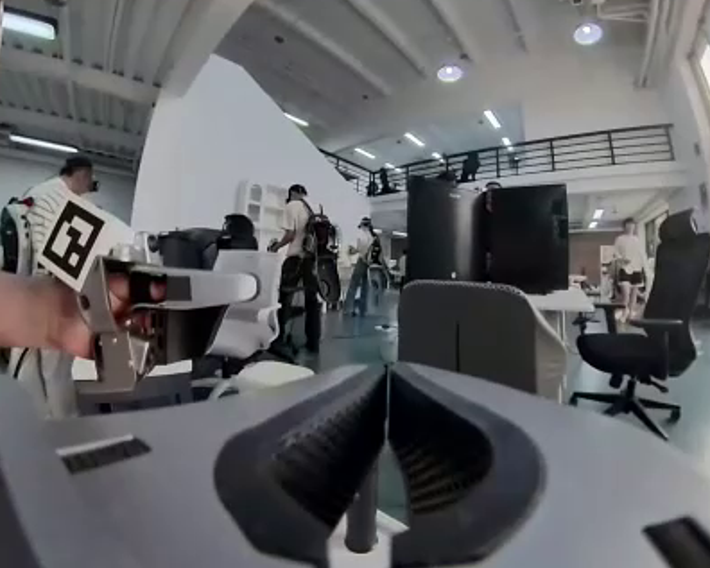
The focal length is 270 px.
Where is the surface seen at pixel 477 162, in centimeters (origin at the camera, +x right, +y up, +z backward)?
(294.8, 288.2, -561.8)

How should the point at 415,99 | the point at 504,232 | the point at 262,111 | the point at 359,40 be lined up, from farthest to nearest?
the point at 415,99, the point at 359,40, the point at 262,111, the point at 504,232

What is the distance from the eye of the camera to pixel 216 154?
9.893 feet

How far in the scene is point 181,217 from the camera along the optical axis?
9.253 feet

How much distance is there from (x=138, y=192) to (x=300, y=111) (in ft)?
22.56

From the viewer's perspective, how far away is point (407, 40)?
452.6cm

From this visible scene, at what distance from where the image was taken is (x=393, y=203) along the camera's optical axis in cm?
702.6

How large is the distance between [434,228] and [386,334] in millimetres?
2361

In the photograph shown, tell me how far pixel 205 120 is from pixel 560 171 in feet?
19.27

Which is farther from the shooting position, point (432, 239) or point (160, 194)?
point (160, 194)

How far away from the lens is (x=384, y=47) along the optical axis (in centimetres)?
485.1

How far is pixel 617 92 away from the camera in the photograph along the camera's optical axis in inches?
113.22

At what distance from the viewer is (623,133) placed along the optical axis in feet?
9.94

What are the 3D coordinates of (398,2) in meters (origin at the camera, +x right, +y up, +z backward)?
(0.715, 5.465, -3.509)

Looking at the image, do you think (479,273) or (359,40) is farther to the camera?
(359,40)

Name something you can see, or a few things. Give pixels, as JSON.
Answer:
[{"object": "dark faucet", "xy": [361, 511]}]

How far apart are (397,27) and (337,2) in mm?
1412

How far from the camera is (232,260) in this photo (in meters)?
1.70
